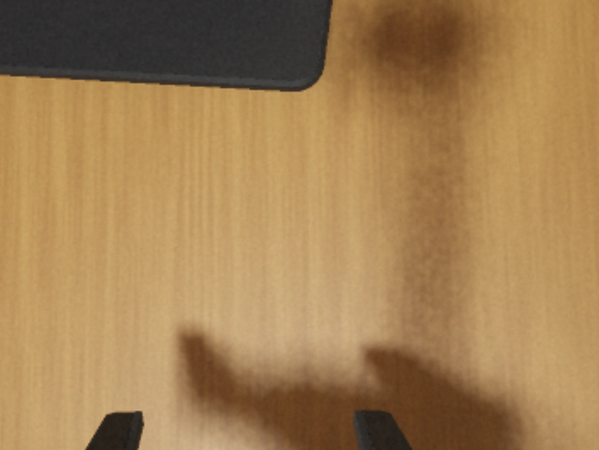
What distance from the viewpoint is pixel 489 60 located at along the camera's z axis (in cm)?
21.2

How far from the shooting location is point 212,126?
0.220 m

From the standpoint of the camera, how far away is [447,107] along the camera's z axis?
0.211 meters

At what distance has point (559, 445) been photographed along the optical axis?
0.626 ft

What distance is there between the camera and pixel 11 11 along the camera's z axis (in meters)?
0.227

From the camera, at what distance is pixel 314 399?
7.89 inches

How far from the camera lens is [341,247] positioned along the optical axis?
0.681ft

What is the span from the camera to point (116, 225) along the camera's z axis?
8.58 inches

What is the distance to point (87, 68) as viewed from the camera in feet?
0.721

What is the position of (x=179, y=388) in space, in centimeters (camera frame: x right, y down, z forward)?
(-4.8, 6.4, 20.6)
